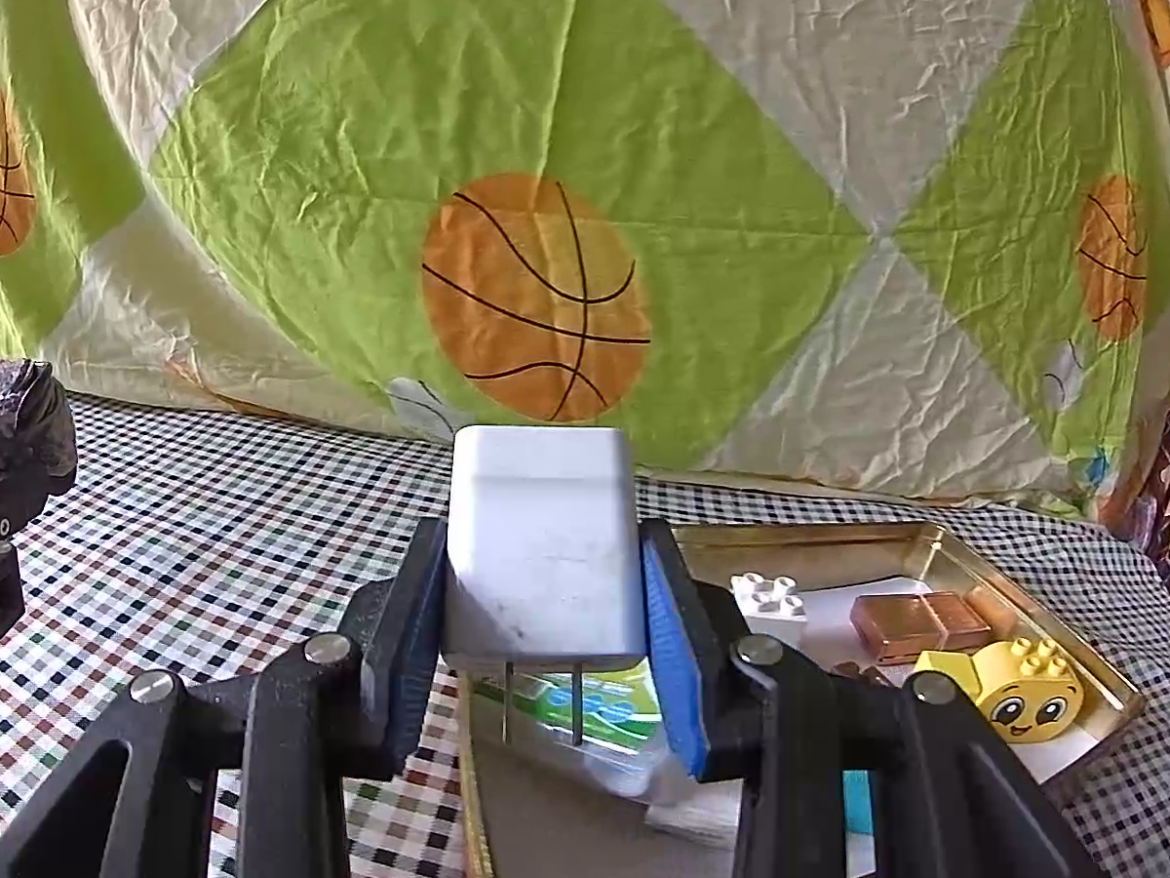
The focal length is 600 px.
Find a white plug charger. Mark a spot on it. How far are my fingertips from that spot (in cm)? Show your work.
Where the fingertips would meet: pixel (543, 544), depth: about 12.9 cm
White plug charger: pixel (540, 552), depth: about 10.8 cm
Ahead = object depth - fingertip depth = 10.8 - 12.9 = -2.1 cm
Right of the fingertips: about -0.1 cm
Down from the fingertips: about -0.5 cm
Total distance = sqrt(ahead^2 + right^2 + down^2) = sqrt((-2.1)^2 + (-0.1)^2 + (-0.5)^2) = 2.2 cm
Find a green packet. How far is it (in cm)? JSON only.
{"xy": [599, 713], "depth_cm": 16.2}
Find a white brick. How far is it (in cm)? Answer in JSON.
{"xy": [769, 598], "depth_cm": 23.4}
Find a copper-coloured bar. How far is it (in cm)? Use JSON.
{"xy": [920, 625], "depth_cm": 24.4}
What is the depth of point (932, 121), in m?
0.353
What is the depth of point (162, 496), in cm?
32.1
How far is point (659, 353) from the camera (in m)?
0.399
